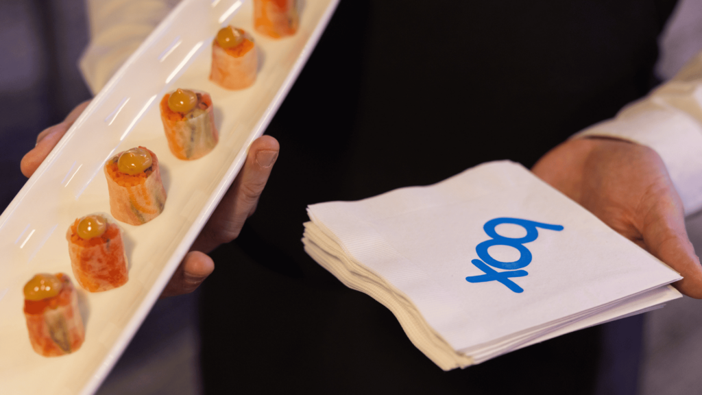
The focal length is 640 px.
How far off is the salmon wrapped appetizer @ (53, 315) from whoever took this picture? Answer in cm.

24.2 centimetres

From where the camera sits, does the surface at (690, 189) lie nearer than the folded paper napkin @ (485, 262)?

no

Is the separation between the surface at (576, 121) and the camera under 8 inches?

no

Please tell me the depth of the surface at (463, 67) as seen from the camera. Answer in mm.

421 millimetres

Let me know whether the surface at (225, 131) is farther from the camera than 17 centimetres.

yes

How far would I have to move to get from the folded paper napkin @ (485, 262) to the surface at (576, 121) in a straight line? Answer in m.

0.183 metres

